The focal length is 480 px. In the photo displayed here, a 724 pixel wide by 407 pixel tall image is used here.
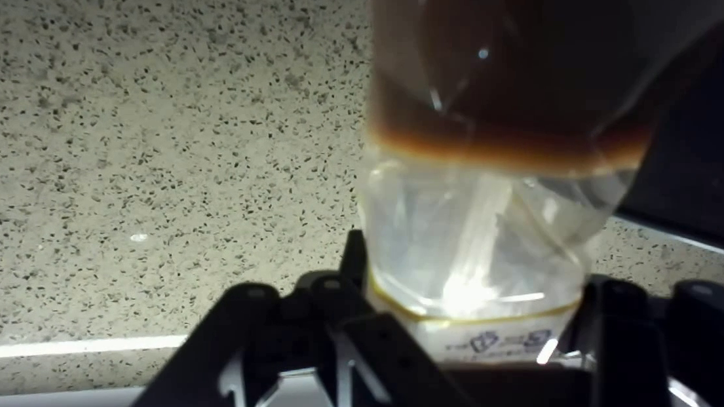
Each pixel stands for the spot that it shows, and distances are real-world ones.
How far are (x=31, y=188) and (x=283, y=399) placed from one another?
0.723 feet

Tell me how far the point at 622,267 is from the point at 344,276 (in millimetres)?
312

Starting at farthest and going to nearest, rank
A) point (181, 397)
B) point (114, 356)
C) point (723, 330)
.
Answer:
1. point (114, 356)
2. point (723, 330)
3. point (181, 397)

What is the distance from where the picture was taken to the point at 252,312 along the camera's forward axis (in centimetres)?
11.0

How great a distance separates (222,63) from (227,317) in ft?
0.70

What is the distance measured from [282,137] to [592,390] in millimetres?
249

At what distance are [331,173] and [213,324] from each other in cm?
21.5

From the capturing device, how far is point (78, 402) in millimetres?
330

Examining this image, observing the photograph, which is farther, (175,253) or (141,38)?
(175,253)

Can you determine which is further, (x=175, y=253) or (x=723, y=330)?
(x=175, y=253)

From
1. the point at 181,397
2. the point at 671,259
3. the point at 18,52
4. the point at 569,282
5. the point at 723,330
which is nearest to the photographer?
the point at 181,397

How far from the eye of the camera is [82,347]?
0.32m

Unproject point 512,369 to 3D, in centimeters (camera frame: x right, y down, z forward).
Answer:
(3.0, 3.3, 9.6)

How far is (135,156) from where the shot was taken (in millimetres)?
291

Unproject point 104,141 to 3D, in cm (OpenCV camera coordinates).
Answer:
(-15.5, -3.8, 28.5)

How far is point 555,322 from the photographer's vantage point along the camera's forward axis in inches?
5.37

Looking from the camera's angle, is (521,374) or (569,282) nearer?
(521,374)

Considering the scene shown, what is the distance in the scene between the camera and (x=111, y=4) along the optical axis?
0.27 meters

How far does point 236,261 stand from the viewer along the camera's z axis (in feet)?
1.05

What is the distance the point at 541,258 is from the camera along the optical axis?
0.15 metres

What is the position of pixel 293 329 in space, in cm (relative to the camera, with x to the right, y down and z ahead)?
(-1.7, 3.0, 11.4)

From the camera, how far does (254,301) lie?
11.3cm

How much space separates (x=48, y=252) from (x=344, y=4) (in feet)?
0.79
